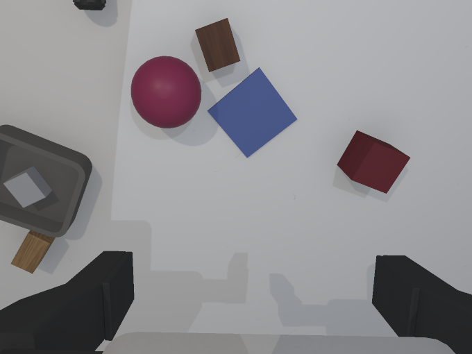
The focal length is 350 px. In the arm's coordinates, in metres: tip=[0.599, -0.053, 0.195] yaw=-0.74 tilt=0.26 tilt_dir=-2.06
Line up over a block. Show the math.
Block: pixel (218, 44)
Where the gripper would land: (223, 126)
Error right in the image ≈ -0.005 m
Error up in the image ≈ 0.071 m
Image right, in the arm's axes = (cos(yaw), sin(yaw)) = (cos(-0.74), sin(-0.74)) = (0.738, -0.674)
Image up, in the arm's axes = (-sin(yaw), cos(yaw)) = (0.674, 0.738)
Move = error right × image right + error up × image up = -0.005 × (0.738, -0.674) + 0.071 × (0.674, 0.738) = (0.044, 0.056) m
Target = tip + move = (0.599, -0.053) + (0.044, 0.056) = (0.643, 0.003) m
Length of the move = √(0.044² + 0.056²) = 0.071 m
Lined up before the move (within 0.02 m)? 0.071 ≥ 0.02, so no
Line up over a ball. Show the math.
Ball: pixel (166, 91)
Where the gripper would land: (223, 126)
Error right in the image ≈ -0.046 m
Error up in the image ≈ 0.041 m
Image right, in the arm's axes = (cos(yaw), sin(yaw)) = (cos(-0.74), sin(-0.74)) = (0.738, -0.674)
Image up, in the arm's axes = (-sin(yaw), cos(yaw)) = (0.674, 0.738)
Move = error right × image right + error up × image up = -0.046 × (0.738, -0.674) + 0.041 × (0.674, 0.738) = (-0.006, 0.061) m
Target = tip + move = (0.599, -0.053) + (-0.006, 0.061) = (0.593, 0.008) m
Length of the move = √((-0.006)² + 0.061²) = 0.061 m
Lined up before the move (within 0.02 m)? 0.061 ≥ 0.02, so no
